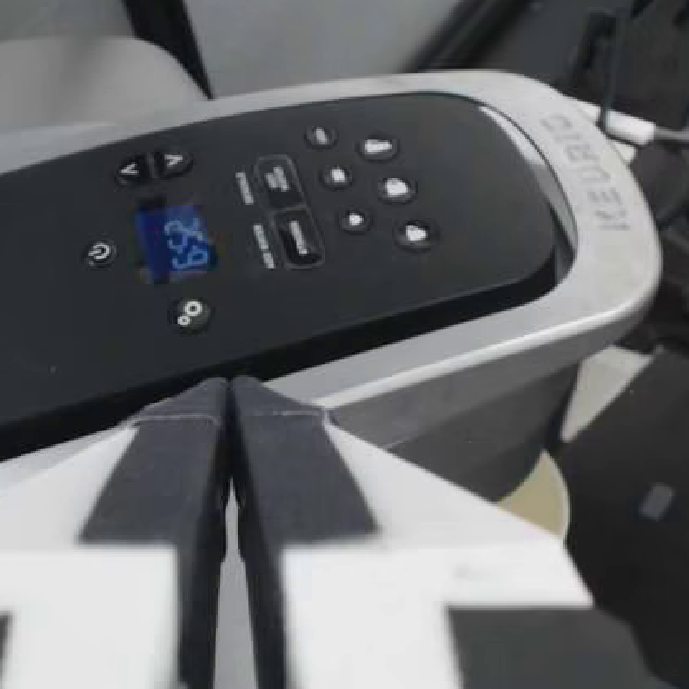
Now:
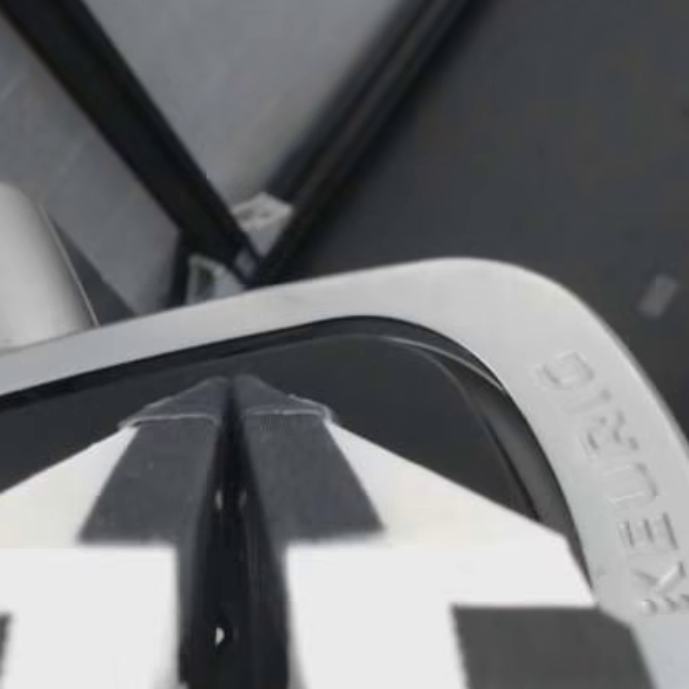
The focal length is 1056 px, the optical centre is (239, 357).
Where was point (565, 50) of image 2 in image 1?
hidden
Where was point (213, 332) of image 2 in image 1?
[344, 92]
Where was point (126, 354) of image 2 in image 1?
[289, 99]
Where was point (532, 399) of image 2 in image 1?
[537, 132]
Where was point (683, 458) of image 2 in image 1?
[623, 165]
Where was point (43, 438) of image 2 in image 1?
[241, 131]
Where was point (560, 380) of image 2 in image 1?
[552, 126]
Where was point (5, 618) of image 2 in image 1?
on the gripper
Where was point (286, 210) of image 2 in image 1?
hidden
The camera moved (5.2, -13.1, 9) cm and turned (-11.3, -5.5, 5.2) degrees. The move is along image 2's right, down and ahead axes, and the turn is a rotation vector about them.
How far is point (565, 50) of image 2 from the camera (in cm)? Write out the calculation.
Match in image 1: hidden, so can't triangulate
Estimated depth: about 49.7 cm
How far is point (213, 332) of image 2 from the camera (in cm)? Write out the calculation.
Match in image 1: (344, 92)
Lens distortion: small
Without the rotation = (344, 92) rotated by (11.3, 5.5, -5.2) degrees = (423, -164)
Parallax in y = -164 - 332 = -496 px
Pixels from centre = -164 - 357 = -521 px
Depth = (focal length * move down - pixels from centre * move ahead) / parallax = (1056 * (-13.1) - (-521) * 9) / (-496) = (-13833.6 - (-4689)) / (-496) = -9144.6 / (-496) = 18.4 cm
